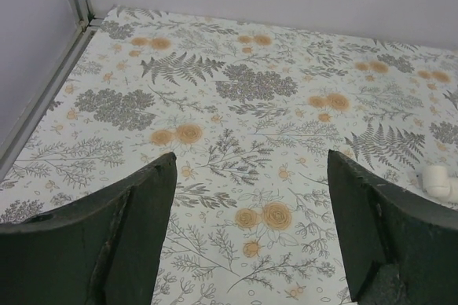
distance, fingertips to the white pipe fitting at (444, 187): 40.4 cm.
